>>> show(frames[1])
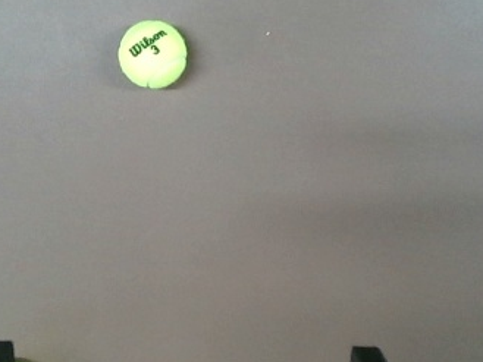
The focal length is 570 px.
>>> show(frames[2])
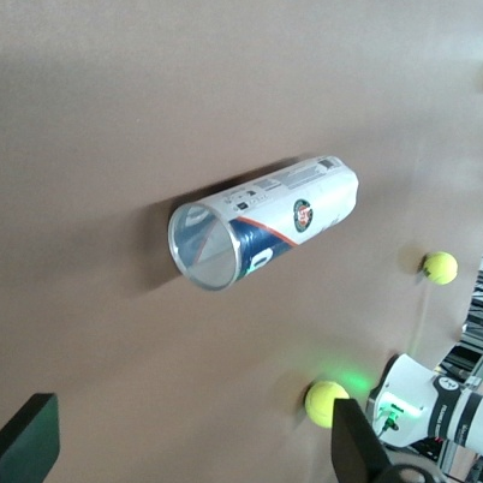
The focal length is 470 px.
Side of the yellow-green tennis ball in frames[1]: left.
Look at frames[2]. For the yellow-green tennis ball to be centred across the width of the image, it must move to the left.
